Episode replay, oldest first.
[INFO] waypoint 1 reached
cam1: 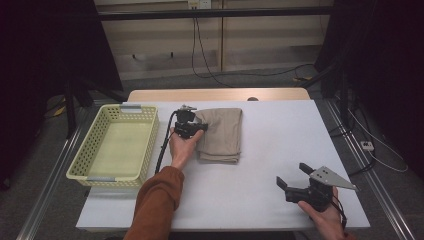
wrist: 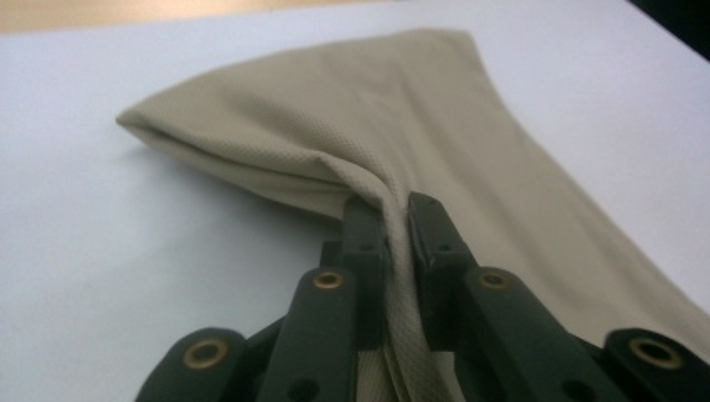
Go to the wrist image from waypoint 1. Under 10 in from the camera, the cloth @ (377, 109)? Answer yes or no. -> Yes
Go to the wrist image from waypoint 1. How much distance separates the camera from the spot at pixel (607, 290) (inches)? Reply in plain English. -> It's about 6.2 in away.
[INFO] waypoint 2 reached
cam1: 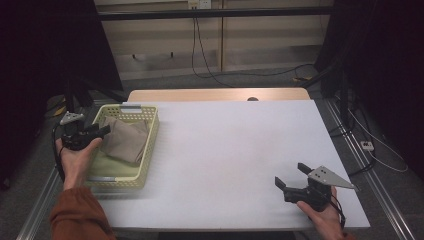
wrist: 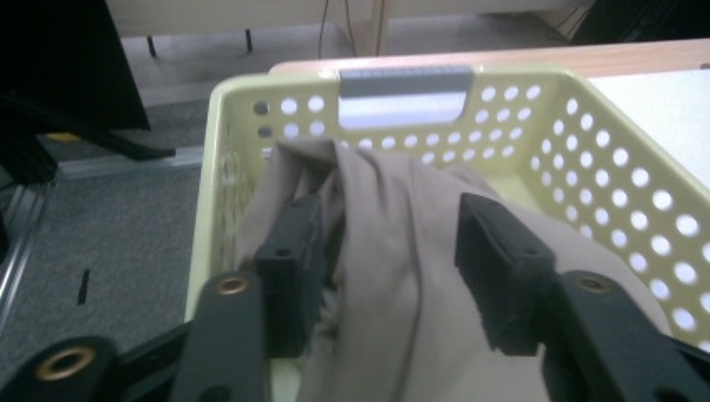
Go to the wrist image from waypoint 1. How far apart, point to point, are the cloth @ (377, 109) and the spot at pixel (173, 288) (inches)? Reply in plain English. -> Straight line: 4.6 in.
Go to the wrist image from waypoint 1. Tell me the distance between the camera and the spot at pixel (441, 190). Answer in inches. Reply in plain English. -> Estimated at 6.4 in.
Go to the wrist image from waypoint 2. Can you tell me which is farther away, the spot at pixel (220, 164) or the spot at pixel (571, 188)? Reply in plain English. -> Probably the spot at pixel (571, 188).
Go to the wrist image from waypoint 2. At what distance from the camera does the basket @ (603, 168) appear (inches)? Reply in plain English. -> Estimated at 7.8 in.
